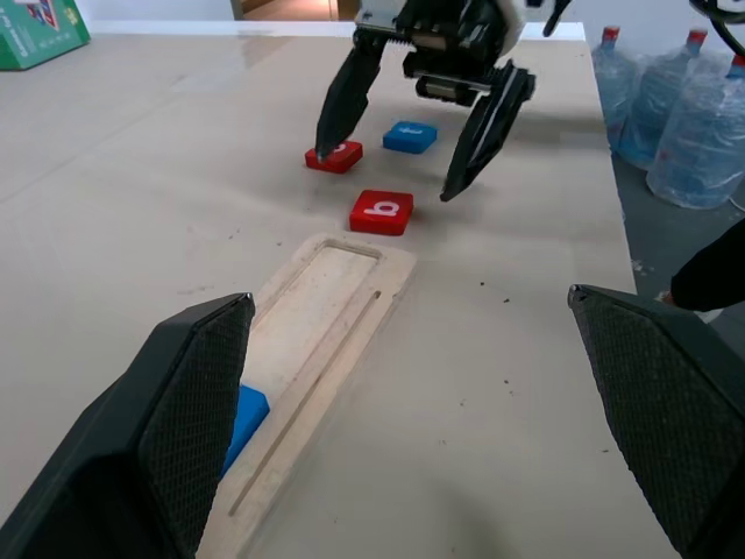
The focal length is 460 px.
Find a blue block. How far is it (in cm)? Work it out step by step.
Location: (410, 136)
Opposite edges: (385, 134), (435, 141)
Size in pixels = sqrt((435 - 385)^2 + (141 - 134)^2) = 50 px
Physical size ≈ 3.5 cm
Depth = focal length * physical size / size in pixels = 460 * 3.5 / 50 = 32.2 cm
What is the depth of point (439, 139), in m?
0.337
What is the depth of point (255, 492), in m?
0.140
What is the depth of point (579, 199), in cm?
26.5
